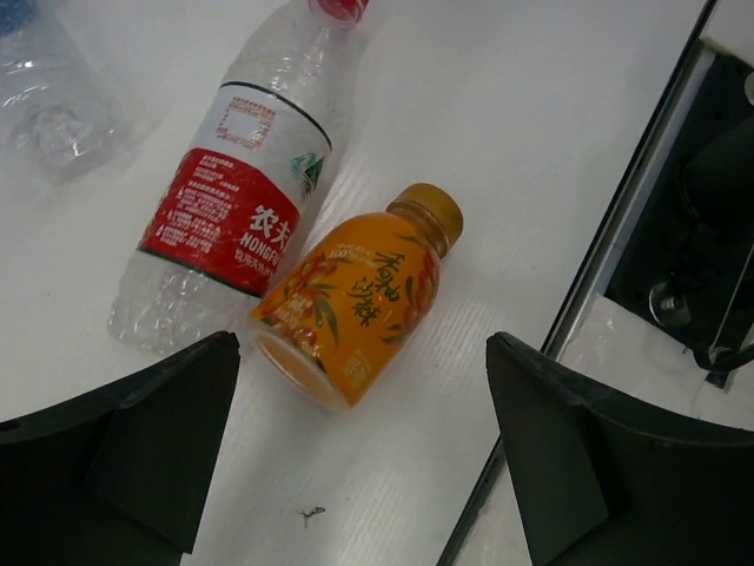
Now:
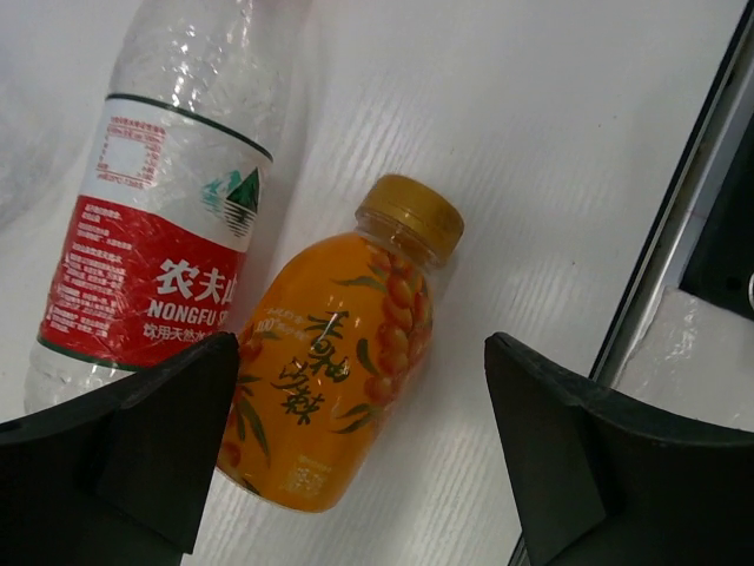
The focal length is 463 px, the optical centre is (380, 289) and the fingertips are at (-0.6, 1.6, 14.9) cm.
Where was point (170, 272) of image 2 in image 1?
[260, 215]
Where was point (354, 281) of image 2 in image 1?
[408, 238]
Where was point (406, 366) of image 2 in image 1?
[424, 309]
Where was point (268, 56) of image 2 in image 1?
[344, 81]
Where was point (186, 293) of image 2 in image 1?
[267, 233]
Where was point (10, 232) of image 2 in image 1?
[85, 179]
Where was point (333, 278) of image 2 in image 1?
[394, 233]
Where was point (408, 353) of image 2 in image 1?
[428, 300]
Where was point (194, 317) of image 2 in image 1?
[267, 254]
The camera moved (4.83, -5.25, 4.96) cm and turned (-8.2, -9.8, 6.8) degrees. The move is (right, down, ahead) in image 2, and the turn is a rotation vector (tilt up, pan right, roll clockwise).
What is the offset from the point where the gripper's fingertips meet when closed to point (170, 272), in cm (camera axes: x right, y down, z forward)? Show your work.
In image 1: (260, 215)
Lens distortion: small
Without the rotation = (260, 215) rotated by (8.2, 9.8, -6.8) degrees = (327, 159)
Parallax in x = 327 − 170 = 157 px
Pixels from centre = 327 − 380 = -53 px
Depth = (focal length × move right − pixels from centre × move ahead) ÷ parallax = (463 × 4.83 − (-53) × 4.96) ÷ 157 = (2236.29 − (-262.88)) ÷ 157 = 2499.17 ÷ 157 = 15.9 cm
Right of the camera = (x − centre x) × depth ÷ focal length = (170 − 380) × 15.9 ÷ 463 = -7.2 cm
Down from the camera = (y − centre y) × depth ÷ focal length = (272 − 289) × 15.9 ÷ 463 = -0.6 cm
Offset = (right, down, depth) − fingertips = (-7.2, -0.6, 15.9) − (-0.6, 1.6, 14.9) = (-6.6, -2.2, 1.0) cm
If I closed now, would that point be between the fingertips? no
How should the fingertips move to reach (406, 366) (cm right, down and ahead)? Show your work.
In image 1: (424, 309)
Lens distortion: small
Without the rotation = (424, 309) rotated by (8.2, 9.8, -6.8) degrees = (505, 232)
Parallax in y = 232 − 366 = -134 px
Pixels from centre = 232 − 289 = -57 px
Depth = (focal length × move down − pixels from centre × move ahead) ÷ parallax = (463 × (-5.25) − (-57) × 4.96) ÷ (-134) = (-2430.75 − (-282.72)) ÷ (-134) = -2148.03 ÷ (-134) = 16.0 cm
Right of the camera = (x − centre x) × depth ÷ focal length = (406 − 380) × 16.0 ÷ 463 = 0.9 cm
Down from the camera = (y − centre y) × depth ÷ focal length = (366 − 289) × 16.0 ÷ 463 = 2.7 cm
Offset = (right, down, depth) − fingertips = (0.9, 2.7, 16.0) − (-0.6, 1.6, 14.9) = (1.5, 1.1, 1.1) cm
If I closed now, would that point be between the fingertips? maybe
